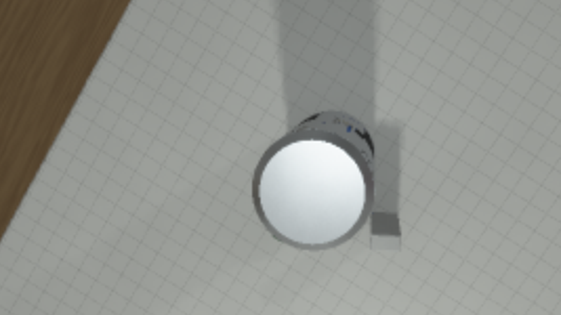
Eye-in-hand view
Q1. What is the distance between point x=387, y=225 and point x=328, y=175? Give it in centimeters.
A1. about 11.2cm

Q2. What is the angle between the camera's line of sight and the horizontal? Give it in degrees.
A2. about 79°

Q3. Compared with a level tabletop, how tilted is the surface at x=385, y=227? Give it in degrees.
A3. about 88°

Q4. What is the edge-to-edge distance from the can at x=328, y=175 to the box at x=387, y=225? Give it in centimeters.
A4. about 1.8cm

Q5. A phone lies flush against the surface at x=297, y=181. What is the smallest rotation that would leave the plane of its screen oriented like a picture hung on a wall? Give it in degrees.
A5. about 90°

